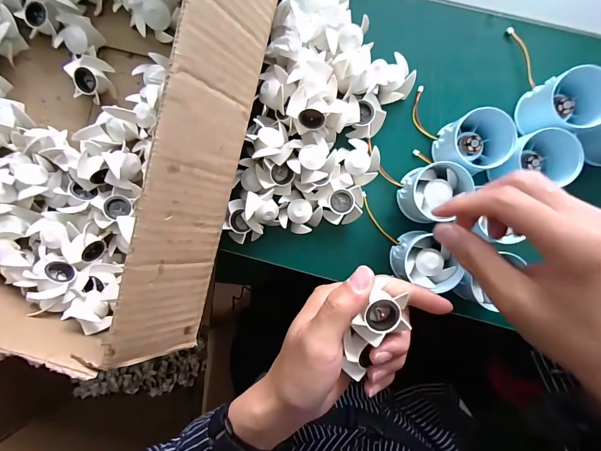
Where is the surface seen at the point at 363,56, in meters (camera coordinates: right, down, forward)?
(0.057, -0.154, 0.293)

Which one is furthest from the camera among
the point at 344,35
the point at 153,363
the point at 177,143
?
the point at 153,363

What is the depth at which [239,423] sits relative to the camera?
0.795 feet

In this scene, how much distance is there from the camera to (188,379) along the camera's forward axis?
1107 mm

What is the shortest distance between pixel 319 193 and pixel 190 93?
14.7cm

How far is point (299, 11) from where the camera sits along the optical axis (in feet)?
0.89

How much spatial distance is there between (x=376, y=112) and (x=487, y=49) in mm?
131

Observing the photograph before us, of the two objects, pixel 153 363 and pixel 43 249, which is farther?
pixel 153 363

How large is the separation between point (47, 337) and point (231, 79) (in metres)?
0.25

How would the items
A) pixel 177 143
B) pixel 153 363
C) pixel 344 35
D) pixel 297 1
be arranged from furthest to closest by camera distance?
pixel 153 363 > pixel 344 35 > pixel 297 1 > pixel 177 143

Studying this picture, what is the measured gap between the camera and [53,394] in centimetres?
92.3

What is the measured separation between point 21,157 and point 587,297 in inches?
18.47

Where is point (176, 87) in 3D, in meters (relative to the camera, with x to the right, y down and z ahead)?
(-0.083, -0.092, 0.215)

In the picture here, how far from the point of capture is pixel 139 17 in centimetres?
29.9

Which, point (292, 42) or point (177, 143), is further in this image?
point (292, 42)

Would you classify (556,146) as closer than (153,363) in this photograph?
Yes

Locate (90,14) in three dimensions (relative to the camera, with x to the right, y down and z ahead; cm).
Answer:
(-21.3, -21.3, 32.6)

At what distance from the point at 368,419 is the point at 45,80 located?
0.54 metres

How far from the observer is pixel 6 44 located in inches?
12.82

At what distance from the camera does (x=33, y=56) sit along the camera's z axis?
34.2cm

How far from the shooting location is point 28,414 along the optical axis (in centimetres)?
85.8

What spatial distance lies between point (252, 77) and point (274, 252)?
0.545 ft

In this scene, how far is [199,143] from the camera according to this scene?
0.787 feet
